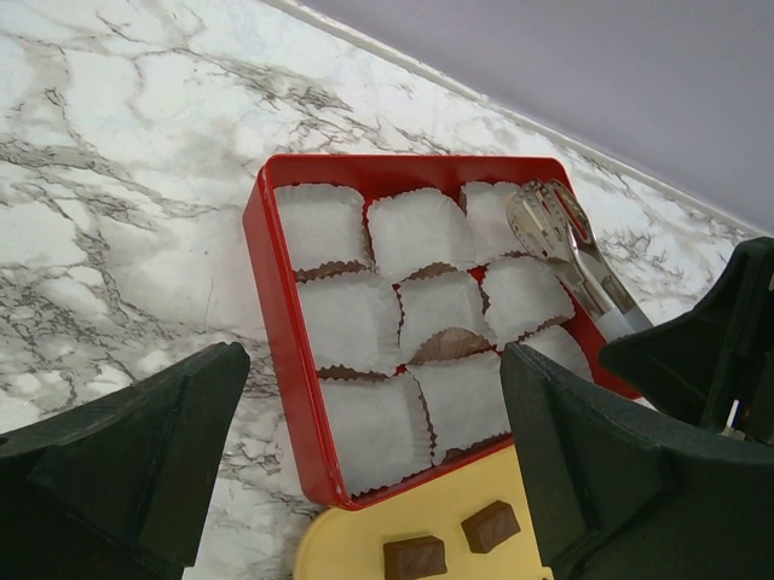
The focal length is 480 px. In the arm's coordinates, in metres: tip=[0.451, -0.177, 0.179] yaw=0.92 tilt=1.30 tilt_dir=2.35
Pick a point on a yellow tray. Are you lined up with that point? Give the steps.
Yellow tray: pixel (342, 544)
Going straight down, the gripper lands at: (261, 421)
Gap right in the image: about 0.054 m
Gap up in the image: about -0.067 m
Image right, in the arm's axes = (cos(yaw), sin(yaw)) = (cos(0.92), sin(0.92)) = (0.606, 0.796)
Image up, in the arm's axes = (-sin(yaw), cos(yaw)) = (-0.796, 0.606)
Move = gap right * image right + gap up * image up = 0.054 * (0.606, 0.796) + (-0.067) * (-0.796, 0.606) = (0.086, 0.002) m
Goal = tip + move = (0.451, -0.177) + (0.086, 0.002) = (0.537, -0.175) m
Distance to move = sqrt(0.086^2 + 0.002^2) = 0.086 m
Lined up (within 0.02 m)? 0.086 >= 0.02, so no
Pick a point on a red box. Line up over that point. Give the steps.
Red box: pixel (377, 175)
Going straight down, the gripper lands at: (261, 421)
Gap right in the image: about 0.054 m
Gap up in the image: about 0.165 m
Image right, in the arm's axes = (cos(yaw), sin(yaw)) = (cos(0.92), sin(0.92)) = (0.606, 0.796)
Image up, in the arm's axes = (-sin(yaw), cos(yaw)) = (-0.796, 0.606)
Move = gap right * image right + gap up * image up = 0.054 * (0.606, 0.796) + 0.165 * (-0.796, 0.606) = (-0.099, 0.143) m
Goal = tip + move = (0.451, -0.177) + (-0.099, 0.143) = (0.352, -0.034) m
Distance to move = sqrt((-0.099)^2 + 0.143^2) = 0.174 m
Lined up to begin with (within 0.02 m)? 0.174 >= 0.02, so no
